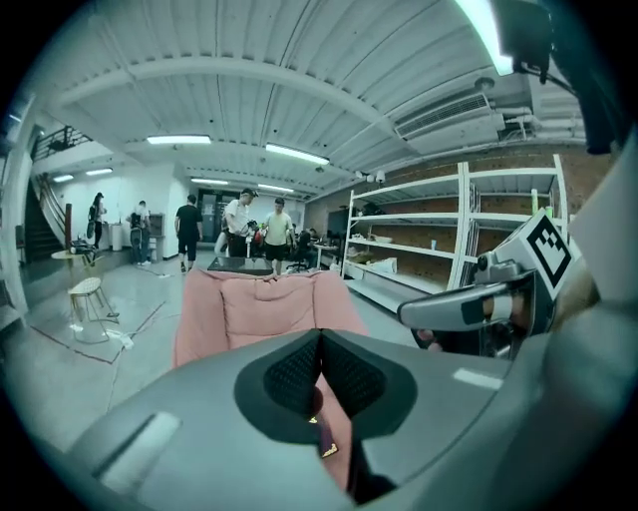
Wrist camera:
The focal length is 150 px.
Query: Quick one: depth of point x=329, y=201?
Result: around 4.74 m
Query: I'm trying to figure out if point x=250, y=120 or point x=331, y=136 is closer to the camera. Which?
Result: point x=250, y=120
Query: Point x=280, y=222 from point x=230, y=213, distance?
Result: around 0.88 m
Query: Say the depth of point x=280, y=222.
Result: around 2.68 m
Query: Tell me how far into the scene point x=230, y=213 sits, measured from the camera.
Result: around 2.13 m
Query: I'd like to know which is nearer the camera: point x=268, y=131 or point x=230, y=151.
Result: point x=268, y=131
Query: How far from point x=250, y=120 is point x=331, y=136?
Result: around 1.43 m
